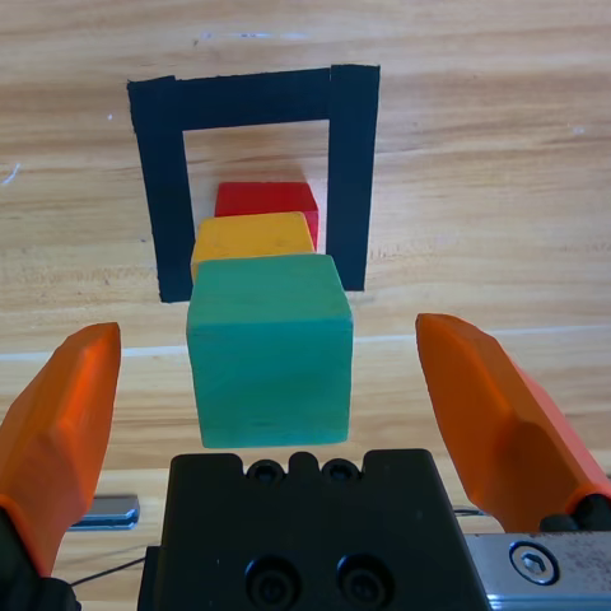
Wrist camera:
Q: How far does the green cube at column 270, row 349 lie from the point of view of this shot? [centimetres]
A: Maybe 11.9cm.
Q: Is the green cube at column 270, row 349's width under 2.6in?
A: yep
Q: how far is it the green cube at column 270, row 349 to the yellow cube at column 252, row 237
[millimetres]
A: About 61mm apart.
